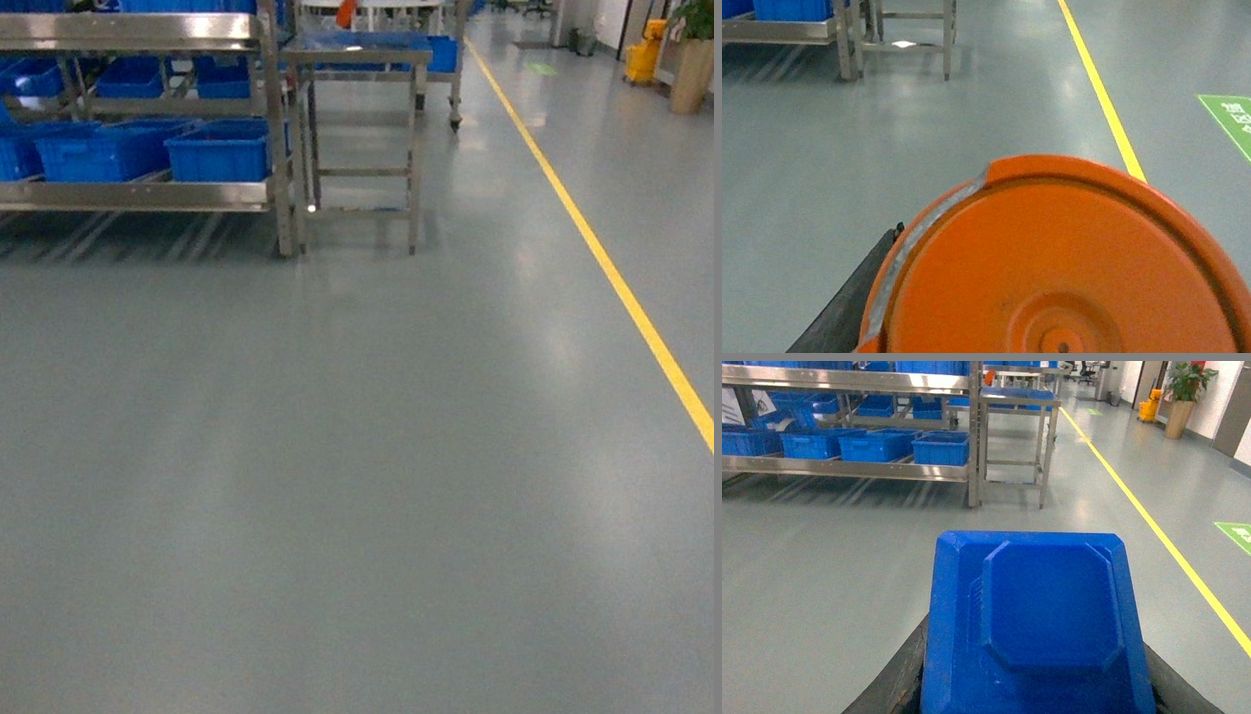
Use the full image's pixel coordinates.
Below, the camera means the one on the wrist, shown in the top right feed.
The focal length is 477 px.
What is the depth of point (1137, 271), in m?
0.071
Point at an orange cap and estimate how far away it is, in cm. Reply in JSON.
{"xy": [1066, 295], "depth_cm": 7.4}
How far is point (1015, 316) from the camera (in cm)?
7.5
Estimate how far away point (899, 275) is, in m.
0.077
